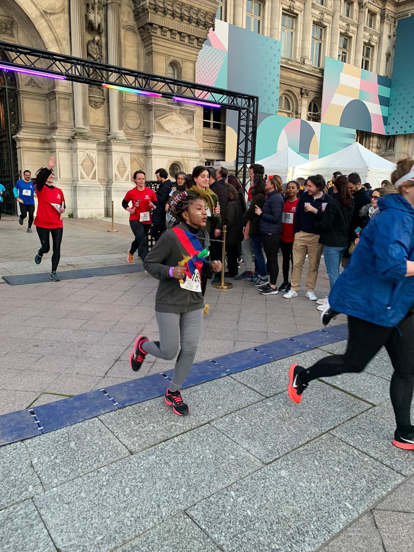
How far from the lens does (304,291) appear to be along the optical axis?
686 centimetres

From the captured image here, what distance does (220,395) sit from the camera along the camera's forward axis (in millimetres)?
3326

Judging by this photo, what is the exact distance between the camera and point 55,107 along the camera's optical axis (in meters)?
16.7

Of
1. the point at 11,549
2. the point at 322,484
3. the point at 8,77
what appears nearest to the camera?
the point at 11,549

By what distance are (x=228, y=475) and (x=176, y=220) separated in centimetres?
177

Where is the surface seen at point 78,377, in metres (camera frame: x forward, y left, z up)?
(3.60, 1.14, -0.90)

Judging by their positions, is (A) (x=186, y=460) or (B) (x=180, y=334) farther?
(B) (x=180, y=334)

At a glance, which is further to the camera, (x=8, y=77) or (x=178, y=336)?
(x=8, y=77)

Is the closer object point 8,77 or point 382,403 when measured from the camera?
point 382,403

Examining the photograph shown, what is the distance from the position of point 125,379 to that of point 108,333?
1.16 meters

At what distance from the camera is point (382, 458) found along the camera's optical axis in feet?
8.57

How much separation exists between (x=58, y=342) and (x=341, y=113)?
28.7 m

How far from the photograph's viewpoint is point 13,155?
55.9 feet

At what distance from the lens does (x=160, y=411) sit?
10.0ft

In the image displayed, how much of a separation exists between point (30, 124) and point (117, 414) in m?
17.0

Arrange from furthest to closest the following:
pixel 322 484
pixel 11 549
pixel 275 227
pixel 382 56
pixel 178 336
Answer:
pixel 382 56
pixel 275 227
pixel 178 336
pixel 322 484
pixel 11 549

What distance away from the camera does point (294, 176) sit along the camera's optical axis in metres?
16.2

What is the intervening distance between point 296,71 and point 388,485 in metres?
29.3

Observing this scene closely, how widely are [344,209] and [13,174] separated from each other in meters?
15.3

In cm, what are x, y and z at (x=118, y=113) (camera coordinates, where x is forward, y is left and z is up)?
(1795, 389, 718)

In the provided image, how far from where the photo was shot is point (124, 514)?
2080mm

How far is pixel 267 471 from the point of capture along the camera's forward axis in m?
2.45

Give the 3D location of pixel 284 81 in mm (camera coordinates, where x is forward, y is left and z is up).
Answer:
(26766, -5103, 12825)
